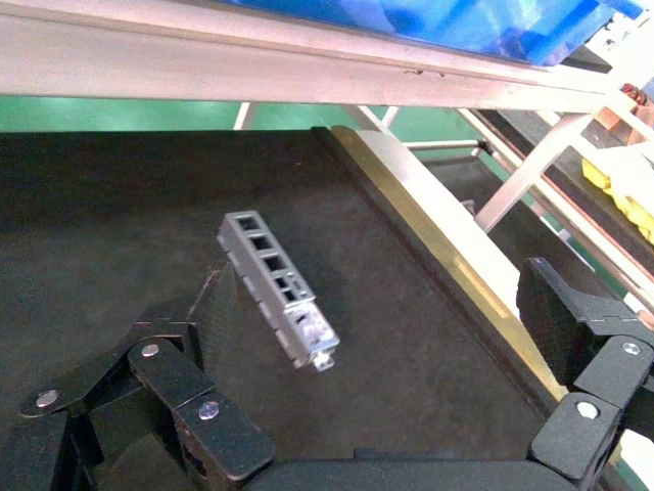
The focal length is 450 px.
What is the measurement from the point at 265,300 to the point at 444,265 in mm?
227

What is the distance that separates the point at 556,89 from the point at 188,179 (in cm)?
37.3

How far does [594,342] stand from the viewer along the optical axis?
11.1 centimetres

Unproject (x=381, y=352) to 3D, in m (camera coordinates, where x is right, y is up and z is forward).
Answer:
(0.051, -0.099, 0.407)

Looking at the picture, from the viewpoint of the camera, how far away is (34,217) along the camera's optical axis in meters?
0.342

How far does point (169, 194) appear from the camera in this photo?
416mm

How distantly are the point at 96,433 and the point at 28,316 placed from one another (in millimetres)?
246

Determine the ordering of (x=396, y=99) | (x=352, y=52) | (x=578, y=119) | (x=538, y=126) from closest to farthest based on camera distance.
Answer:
1. (x=352, y=52)
2. (x=396, y=99)
3. (x=578, y=119)
4. (x=538, y=126)

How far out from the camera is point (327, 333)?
14.53 inches

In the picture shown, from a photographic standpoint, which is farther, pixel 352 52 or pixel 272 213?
pixel 272 213

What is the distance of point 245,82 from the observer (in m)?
0.212

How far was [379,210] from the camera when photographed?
536mm

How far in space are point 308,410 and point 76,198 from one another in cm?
25.1

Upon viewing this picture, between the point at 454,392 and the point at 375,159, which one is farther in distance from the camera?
the point at 375,159

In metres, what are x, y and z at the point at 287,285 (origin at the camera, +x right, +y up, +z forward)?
(-0.033, -0.035, 0.383)

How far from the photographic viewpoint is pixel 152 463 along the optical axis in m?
0.270

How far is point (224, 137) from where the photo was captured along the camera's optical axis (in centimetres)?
50.7
